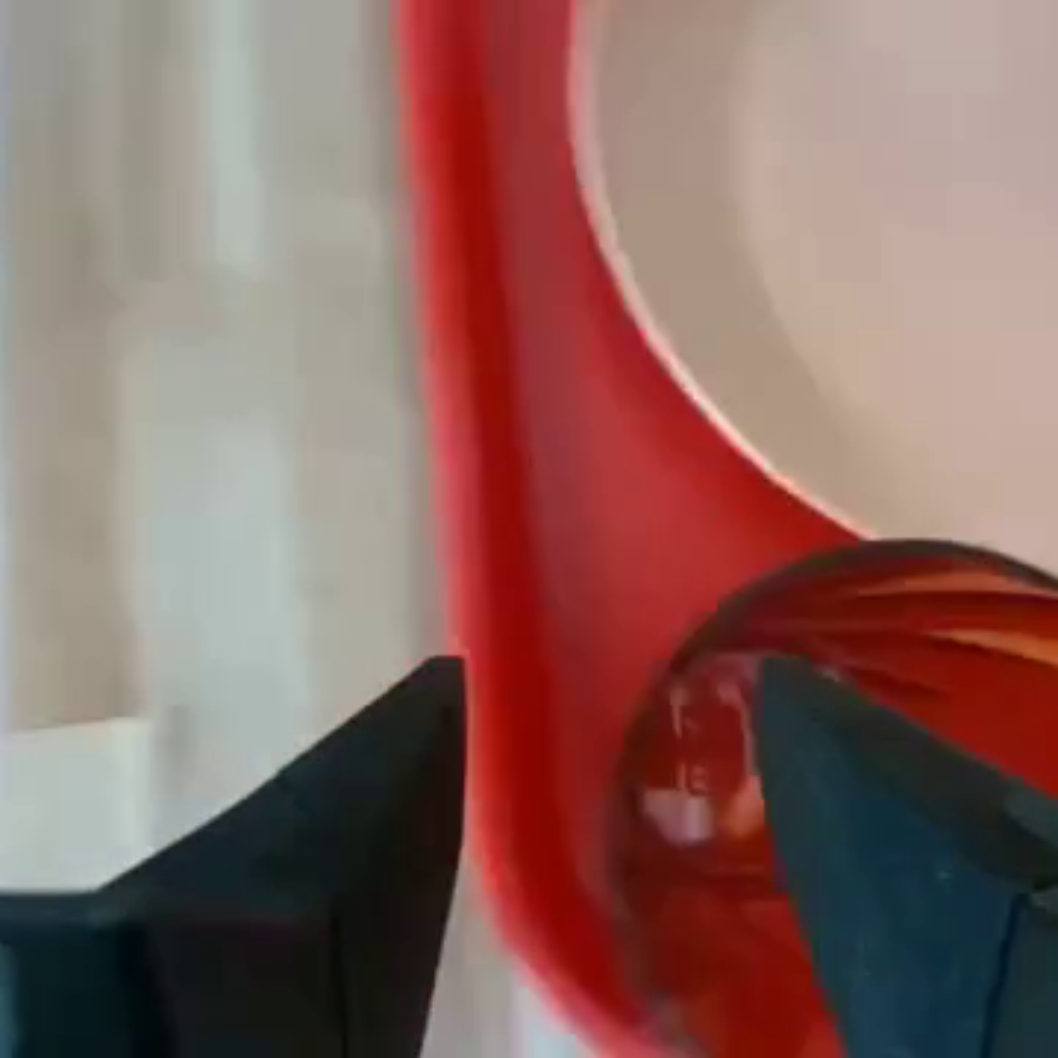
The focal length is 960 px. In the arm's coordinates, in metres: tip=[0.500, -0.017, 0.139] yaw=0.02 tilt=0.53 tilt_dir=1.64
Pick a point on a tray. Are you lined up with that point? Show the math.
Tray: pixel (609, 518)
Spot straight below the gripper: (591, 708)
Error right in the image ≈ 0.005 m
Error up in the image ≈ 0.049 m
Image right, in the arm's axes = (cos(yaw), sin(yaw)) = (cos(0.02), sin(0.02)) = (1.000, 0.020)
Image up, in the arm's axes = (-sin(yaw), cos(yaw)) = (-0.020, 1.000)
Move = error right · image right + error up · image up = 0.005 · (1.000, 0.020) + 0.049 · (-0.020, 1.000) = (0.004, 0.049) m
Goal = tip + move = (0.500, -0.017) + (0.004, 0.049) = (0.504, 0.032) m
Distance to move = √(0.004² + 0.049²) = 0.049 m
Lined up (within 0.02 m)? 0.049 ≥ 0.02, so no
